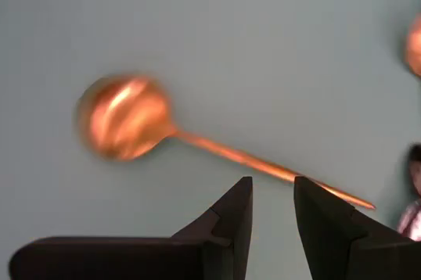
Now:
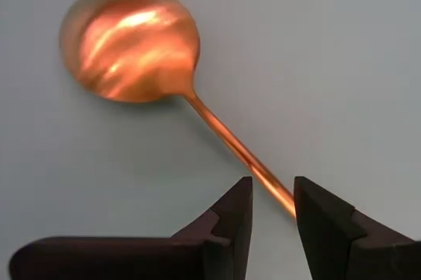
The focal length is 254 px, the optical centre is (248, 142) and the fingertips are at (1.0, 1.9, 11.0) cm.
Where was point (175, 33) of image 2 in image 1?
[147, 95]
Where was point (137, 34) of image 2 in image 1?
[124, 106]
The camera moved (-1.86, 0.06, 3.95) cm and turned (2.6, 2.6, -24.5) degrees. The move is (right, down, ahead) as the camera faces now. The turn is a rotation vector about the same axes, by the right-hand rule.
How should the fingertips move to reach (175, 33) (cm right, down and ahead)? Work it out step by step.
Match in image 1: (147, 95)
Lens distortion: small
Without the rotation = (147, 95) rotated by (-2.6, -2.6, 24.5) degrees = (162, 66)
Parallax in y = 66 - 33 = 33 px
Pixels from centre = 66 - 142 = -76 px
Depth = (focal length * move down - pixels from centre * move ahead) / parallax = (254 * 0.06 - (-76) * 3.95) / 33 = (15.24 - (-300.2)) / 33 = 315.44 / 33 = 9.6 cm
Right of the camera = (x - centre x) * depth / focal length = (175 - 248) * 9.6 / 254 = -2.8 cm
Down from the camera = (y - centre y) * depth / focal length = (33 - 142) * 9.6 / 254 = -4.1 cm
Offset = (right, down, depth) - fingertips = (-2.8, -4.1, 9.6) - (1.0, 1.9, 11.0) = (-3.8, -6.0, -1.4) cm
Is that point where the fingertips would close? no
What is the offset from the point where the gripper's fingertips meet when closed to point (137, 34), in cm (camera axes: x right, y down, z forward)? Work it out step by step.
Match in image 1: (124, 106)
Lens distortion: small
Without the rotation = (124, 106) rotated by (-2.6, -2.6, 24.5) degrees = (135, 66)
Parallax in y = 66 - 34 = 32 px
Pixels from centre = 66 - 142 = -76 px
Depth = (focal length * move down - pixels from centre * move ahead) / parallax = (254 * 0.06 - (-76) * 3.95) / 32 = (15.24 - (-300.2)) / 32 = 315.44 / 32 = 9.9 cm
Right of the camera: about -4.4 cm
Down from the camera: about -4.3 cm
Offset = (right, down, depth) - fingertips = (-4.4, -4.3, 9.9) - (1.0, 1.9, 11.0) = (-5.4, -6.2, -1.1) cm
Is that point where the fingertips would close? no
